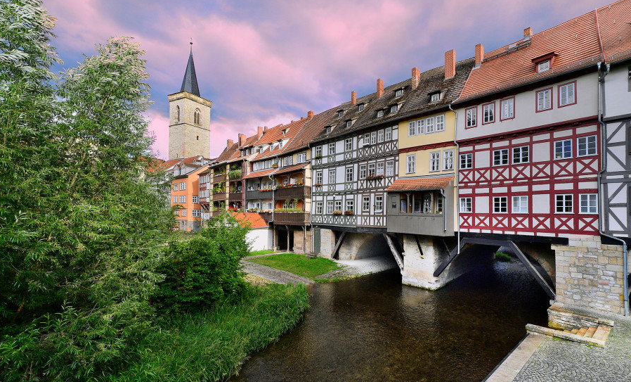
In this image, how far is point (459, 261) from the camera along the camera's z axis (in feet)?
60.8

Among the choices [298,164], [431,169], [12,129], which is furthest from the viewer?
[298,164]

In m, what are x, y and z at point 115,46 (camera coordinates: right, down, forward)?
(-5.40, -3.92, 8.00)

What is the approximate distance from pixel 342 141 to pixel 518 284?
14.9 m

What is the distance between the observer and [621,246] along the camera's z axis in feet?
33.8

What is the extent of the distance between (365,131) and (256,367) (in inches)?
622

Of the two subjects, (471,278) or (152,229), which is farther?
(471,278)

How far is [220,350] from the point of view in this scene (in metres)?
8.78

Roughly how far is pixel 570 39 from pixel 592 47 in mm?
1763

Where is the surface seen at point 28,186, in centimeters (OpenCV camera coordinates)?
(-477, -8, 494)

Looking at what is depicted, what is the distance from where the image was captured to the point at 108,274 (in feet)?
19.8

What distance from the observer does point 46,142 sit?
554 cm

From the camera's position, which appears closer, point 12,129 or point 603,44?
point 12,129

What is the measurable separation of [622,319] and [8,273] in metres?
17.2

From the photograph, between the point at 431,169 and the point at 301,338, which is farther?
the point at 431,169

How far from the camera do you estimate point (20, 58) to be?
5917mm

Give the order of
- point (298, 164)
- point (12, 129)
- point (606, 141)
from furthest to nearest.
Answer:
point (298, 164) > point (606, 141) > point (12, 129)

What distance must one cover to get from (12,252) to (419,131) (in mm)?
17059

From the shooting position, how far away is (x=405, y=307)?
1434 centimetres

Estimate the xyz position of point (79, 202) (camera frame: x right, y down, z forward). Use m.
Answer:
(-4.66, 0.22, 5.86)

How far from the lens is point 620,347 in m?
8.45

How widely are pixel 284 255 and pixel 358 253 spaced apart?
20.6 ft

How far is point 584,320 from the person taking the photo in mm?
10301
